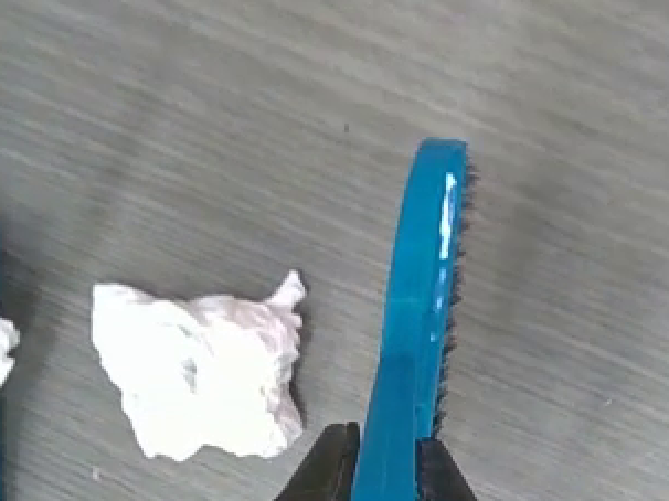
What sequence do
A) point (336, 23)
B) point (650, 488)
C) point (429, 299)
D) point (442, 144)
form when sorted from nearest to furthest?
point (429, 299)
point (442, 144)
point (650, 488)
point (336, 23)

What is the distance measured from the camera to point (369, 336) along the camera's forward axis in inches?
10.95

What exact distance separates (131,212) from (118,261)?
0.055ft

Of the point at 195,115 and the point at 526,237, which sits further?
the point at 195,115

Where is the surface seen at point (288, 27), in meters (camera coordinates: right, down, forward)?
(-0.014, -0.071, 0.288)

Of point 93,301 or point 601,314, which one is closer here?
point 601,314

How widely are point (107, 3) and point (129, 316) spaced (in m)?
0.104

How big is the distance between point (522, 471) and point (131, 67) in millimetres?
183

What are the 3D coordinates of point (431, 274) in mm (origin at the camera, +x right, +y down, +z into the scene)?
(19, 5, 165)

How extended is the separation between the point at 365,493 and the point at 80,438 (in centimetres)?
20.5

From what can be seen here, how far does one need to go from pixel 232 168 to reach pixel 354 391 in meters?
0.083

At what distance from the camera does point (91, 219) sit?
0.296 metres

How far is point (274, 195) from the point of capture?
0.286m

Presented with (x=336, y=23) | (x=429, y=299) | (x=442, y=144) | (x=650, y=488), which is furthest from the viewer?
(x=336, y=23)

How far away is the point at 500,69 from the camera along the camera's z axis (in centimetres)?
27.6

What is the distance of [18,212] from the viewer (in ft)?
0.987

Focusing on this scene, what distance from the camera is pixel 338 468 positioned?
121 mm

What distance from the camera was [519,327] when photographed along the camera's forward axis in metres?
0.271

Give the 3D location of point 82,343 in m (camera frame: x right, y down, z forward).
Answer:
(-0.084, 0.032, 0.295)

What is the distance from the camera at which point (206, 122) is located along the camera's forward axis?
0.956 feet

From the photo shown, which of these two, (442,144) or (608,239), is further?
(608,239)

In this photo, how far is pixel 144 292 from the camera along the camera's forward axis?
29.1cm

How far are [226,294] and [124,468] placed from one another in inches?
2.71
